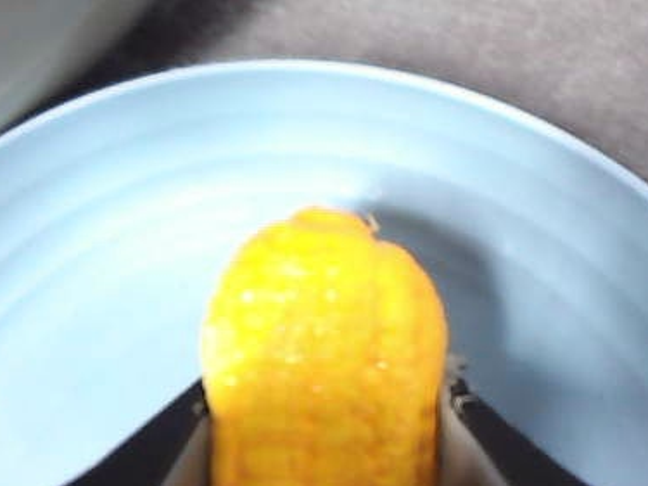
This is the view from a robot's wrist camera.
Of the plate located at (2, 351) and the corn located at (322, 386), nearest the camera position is the corn.
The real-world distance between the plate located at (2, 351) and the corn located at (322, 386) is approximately 84 mm.
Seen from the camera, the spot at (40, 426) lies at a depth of 157 mm.
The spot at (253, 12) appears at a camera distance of 176 mm.
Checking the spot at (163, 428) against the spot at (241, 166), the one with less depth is the spot at (163, 428).
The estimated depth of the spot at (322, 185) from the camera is 152 mm.
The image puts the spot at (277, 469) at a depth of 107 mm.
